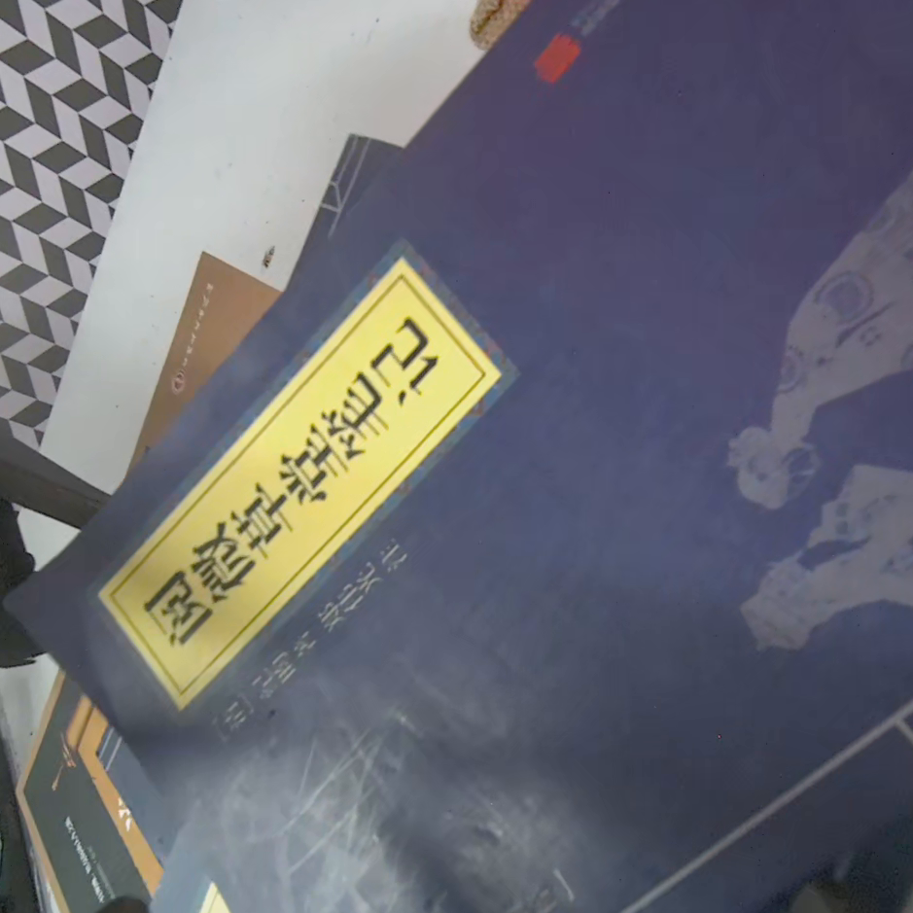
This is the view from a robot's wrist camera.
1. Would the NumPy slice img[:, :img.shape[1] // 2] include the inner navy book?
no
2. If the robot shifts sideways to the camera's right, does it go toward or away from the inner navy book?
toward
